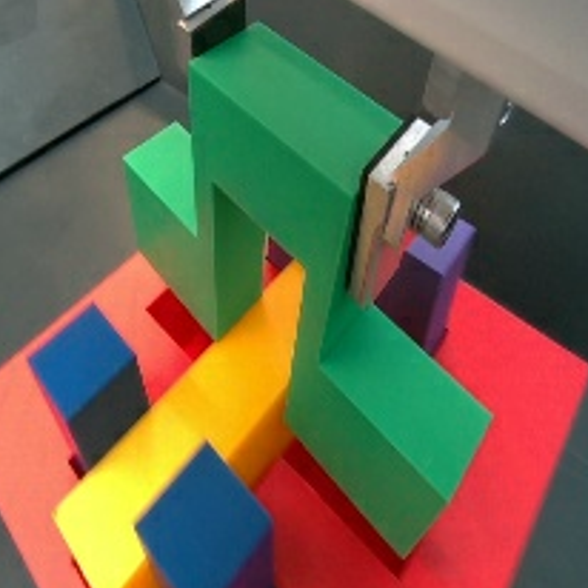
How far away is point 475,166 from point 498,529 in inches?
7.39

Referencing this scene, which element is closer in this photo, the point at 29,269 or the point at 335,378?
the point at 335,378

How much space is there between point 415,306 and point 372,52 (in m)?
0.191

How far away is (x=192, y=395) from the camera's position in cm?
18.4

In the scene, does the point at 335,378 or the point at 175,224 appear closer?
the point at 335,378

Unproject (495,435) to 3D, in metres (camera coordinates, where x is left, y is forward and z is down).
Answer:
(-0.092, 0.210, 0.049)

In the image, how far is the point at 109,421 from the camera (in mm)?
167

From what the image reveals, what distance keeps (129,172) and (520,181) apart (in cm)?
24.1

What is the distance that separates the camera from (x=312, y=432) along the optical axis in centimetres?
16.8

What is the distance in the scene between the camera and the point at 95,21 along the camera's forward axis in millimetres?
456

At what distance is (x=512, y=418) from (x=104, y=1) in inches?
19.10

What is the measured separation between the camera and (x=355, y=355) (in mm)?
150

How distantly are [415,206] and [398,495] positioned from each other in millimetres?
76

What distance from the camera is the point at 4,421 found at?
20.7 centimetres

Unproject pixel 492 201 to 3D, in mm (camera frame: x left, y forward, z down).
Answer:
(-134, 308, -47)

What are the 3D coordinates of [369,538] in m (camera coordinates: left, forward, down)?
(-0.038, 0.224, 0.091)

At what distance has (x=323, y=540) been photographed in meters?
0.183

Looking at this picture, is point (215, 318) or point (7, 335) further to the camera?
point (7, 335)

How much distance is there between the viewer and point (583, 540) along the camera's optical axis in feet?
0.791

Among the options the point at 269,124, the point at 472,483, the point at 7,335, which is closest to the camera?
the point at 269,124

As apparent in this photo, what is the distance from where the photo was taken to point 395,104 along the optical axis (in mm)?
338

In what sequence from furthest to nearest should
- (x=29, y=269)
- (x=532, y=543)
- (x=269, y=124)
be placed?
(x=29, y=269)
(x=532, y=543)
(x=269, y=124)

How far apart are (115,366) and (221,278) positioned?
0.047 m
